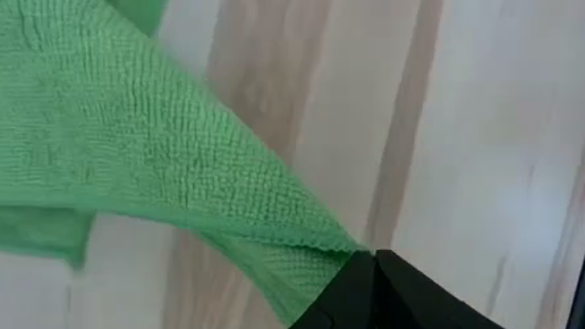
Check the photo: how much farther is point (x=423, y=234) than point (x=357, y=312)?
15 cm
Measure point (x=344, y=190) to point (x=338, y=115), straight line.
4 cm
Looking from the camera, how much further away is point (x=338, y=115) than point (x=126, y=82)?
5 cm
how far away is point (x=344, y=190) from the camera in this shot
21 cm
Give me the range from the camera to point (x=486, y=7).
22 cm
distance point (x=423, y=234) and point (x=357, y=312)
16 cm
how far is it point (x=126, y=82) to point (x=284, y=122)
7 cm
